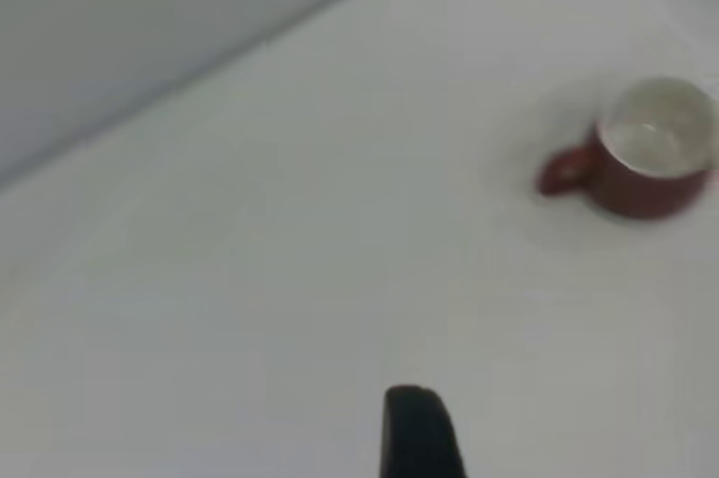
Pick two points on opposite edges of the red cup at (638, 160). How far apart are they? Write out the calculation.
Real size ≈ 8.9 cm
Opposite edges: (601, 119), (682, 208)
Apparent size = √((682 - 601)² + (208 - 119)²) = 120 px
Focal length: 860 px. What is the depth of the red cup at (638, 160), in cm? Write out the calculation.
Depth = focal length × real size / apparent size = 860 × 8.9 / 120 = 63.8 cm
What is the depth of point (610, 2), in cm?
73.7
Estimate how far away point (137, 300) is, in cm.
74.5
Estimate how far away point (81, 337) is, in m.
0.745
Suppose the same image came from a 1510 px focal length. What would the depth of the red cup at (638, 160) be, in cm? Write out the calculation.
Depth = focal length × real size / apparent size = 1510 × 8.9 / 120 = 112.0 cm
